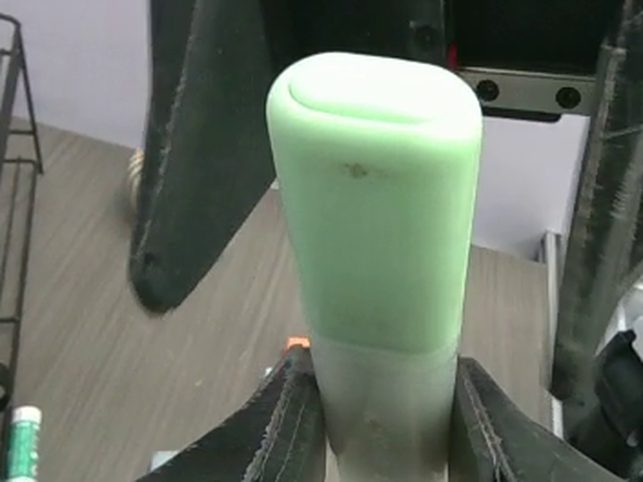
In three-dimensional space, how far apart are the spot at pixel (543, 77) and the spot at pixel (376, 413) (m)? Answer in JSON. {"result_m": 0.100}
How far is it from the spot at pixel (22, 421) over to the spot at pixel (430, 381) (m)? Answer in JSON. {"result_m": 0.510}
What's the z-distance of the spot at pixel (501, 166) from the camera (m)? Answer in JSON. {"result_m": 0.808}
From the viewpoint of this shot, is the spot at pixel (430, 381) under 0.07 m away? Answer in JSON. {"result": false}
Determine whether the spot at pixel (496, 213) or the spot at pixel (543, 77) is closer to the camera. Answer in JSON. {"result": "spot at pixel (543, 77)"}
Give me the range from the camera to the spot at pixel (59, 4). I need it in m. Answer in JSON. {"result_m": 0.796}
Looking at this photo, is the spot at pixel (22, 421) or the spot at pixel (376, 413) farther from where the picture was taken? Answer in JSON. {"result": "spot at pixel (22, 421)"}
